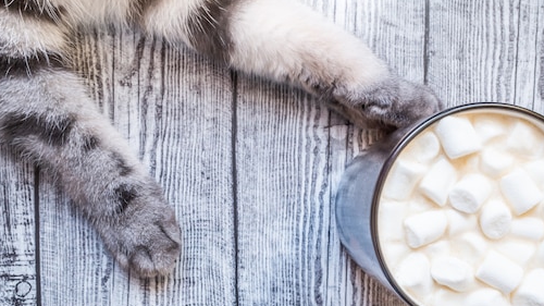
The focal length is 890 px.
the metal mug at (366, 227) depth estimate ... 35 cm
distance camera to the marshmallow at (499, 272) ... 33 cm
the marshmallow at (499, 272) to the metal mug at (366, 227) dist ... 5 cm
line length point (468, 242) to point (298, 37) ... 12 cm
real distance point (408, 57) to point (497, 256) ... 12 cm
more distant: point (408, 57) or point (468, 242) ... point (408, 57)
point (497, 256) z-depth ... 34 cm
